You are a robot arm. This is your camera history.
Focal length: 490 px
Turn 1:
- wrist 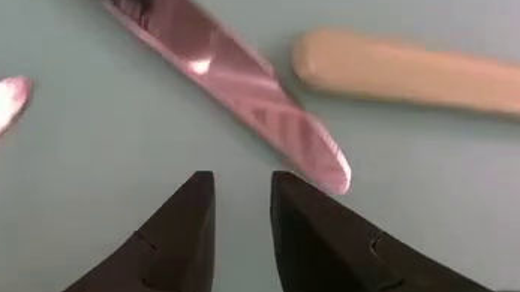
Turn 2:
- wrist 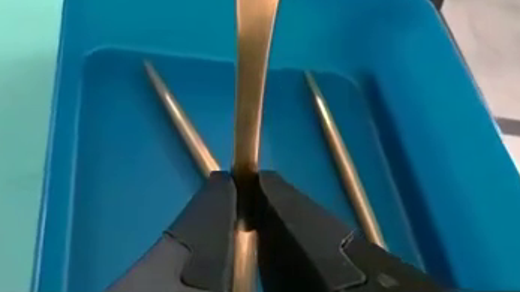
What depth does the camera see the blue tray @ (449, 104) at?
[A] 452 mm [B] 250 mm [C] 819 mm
B
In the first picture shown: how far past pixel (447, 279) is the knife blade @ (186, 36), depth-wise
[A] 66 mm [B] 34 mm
A
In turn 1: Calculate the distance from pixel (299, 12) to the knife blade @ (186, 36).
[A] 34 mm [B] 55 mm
A
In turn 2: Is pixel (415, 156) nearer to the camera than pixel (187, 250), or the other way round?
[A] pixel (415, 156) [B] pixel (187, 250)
B
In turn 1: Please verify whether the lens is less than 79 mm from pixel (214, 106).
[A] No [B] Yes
A
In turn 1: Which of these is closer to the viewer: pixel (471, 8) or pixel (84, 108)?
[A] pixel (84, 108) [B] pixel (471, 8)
A
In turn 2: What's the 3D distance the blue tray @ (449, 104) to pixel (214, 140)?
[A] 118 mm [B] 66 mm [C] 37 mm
A
